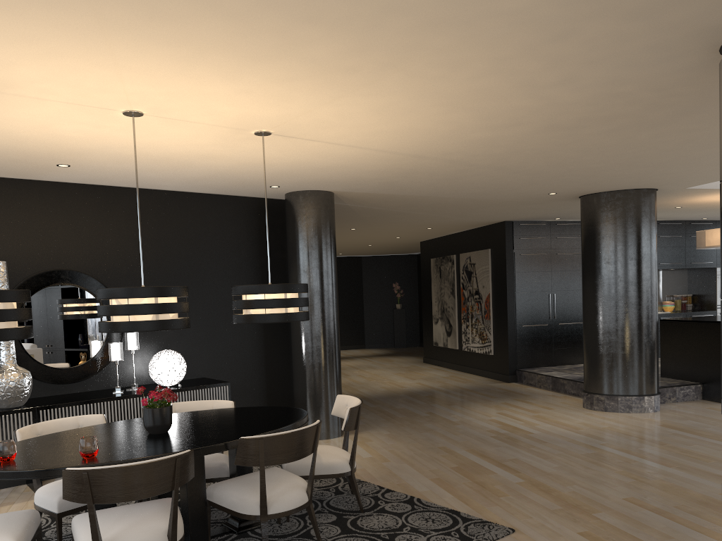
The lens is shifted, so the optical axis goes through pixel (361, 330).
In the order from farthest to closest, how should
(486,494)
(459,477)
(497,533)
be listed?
(459,477) → (486,494) → (497,533)

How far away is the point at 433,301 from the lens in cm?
1337

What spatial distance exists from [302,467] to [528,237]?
7.42 meters

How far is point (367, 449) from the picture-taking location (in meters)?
6.40

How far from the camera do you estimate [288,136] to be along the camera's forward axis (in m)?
4.45

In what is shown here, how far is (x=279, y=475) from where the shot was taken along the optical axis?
4.01 metres

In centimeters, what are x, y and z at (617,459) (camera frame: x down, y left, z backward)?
(118, -233, -565)

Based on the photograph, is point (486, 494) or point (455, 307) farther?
point (455, 307)

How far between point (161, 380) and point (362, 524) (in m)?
2.63

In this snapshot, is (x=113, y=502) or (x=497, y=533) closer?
(x=113, y=502)

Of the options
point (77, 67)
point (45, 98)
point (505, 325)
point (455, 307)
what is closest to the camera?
point (77, 67)

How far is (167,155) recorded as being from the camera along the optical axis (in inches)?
192

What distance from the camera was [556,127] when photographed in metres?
4.51

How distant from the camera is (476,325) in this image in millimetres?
11497

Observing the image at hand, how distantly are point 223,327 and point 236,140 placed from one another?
2731mm

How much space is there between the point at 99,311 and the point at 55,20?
165 centimetres

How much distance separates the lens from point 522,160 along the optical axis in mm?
5594

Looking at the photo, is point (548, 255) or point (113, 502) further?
point (548, 255)

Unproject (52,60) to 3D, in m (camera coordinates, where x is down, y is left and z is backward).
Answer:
(-1.27, 1.45, -2.93)

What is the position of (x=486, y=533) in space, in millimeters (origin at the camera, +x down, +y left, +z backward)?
(1311, -810, -4007)

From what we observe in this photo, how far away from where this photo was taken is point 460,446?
250 inches

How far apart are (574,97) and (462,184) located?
293 cm

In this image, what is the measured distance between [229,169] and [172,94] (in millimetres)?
2051
